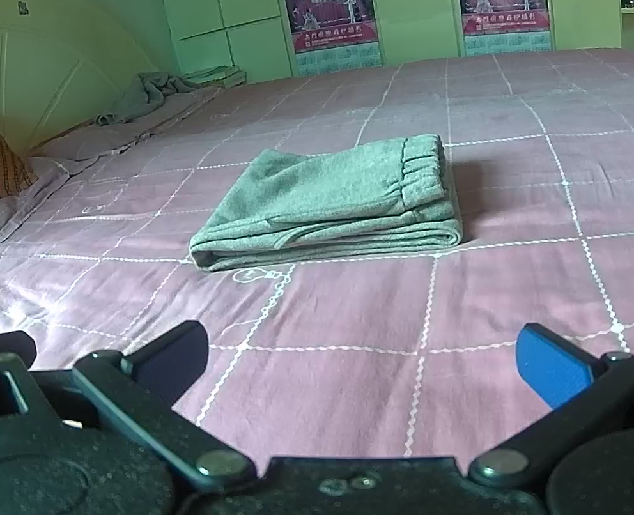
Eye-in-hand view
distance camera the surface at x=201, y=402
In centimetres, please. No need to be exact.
Roughly 33 cm.
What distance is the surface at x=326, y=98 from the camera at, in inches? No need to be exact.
Maybe 43 in.
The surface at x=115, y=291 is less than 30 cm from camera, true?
no
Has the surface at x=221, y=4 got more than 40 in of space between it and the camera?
yes
